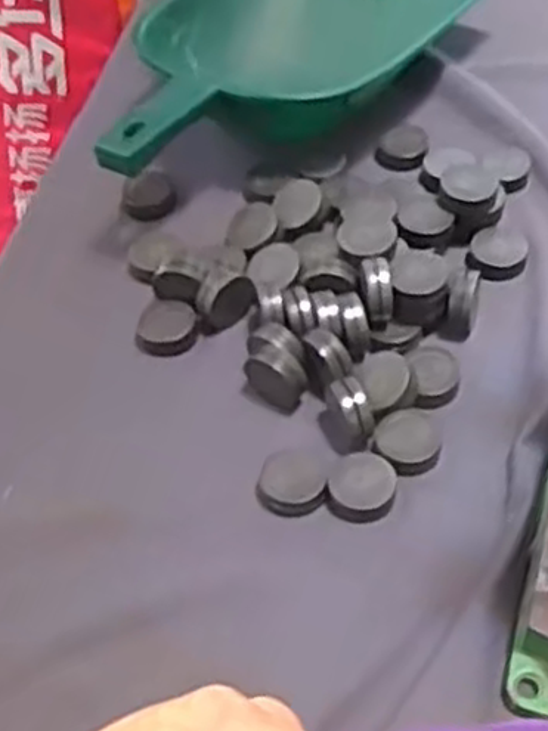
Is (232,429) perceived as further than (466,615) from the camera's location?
Yes

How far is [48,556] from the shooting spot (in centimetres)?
49.0

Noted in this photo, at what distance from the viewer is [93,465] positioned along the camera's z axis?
0.52m

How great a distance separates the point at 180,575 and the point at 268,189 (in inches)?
10.36

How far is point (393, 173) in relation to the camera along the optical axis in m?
0.65

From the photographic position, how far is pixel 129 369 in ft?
1.87

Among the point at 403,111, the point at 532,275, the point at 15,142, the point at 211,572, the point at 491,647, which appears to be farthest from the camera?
the point at 15,142

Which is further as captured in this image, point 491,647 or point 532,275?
point 532,275

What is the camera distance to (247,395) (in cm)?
54.0

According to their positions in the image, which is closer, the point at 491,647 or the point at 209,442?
the point at 491,647

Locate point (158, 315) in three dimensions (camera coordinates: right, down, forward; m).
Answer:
(-0.064, -0.027, 0.576)

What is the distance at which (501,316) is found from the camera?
57.1 centimetres

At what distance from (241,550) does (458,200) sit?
0.781 feet

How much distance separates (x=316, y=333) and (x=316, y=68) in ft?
0.82

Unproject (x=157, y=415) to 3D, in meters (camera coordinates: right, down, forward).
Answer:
(-0.062, 0.028, 0.544)

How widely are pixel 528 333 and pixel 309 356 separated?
4.85 inches

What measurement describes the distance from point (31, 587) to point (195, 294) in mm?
182

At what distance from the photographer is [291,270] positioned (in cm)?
57.5

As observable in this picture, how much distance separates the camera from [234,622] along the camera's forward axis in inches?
18.68

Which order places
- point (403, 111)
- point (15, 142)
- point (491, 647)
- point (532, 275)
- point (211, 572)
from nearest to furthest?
1. point (491, 647)
2. point (211, 572)
3. point (532, 275)
4. point (403, 111)
5. point (15, 142)

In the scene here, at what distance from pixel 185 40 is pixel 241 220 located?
15.4cm

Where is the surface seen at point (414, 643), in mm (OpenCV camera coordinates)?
(62, 123, 437)

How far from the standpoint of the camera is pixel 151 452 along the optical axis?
1.724 ft
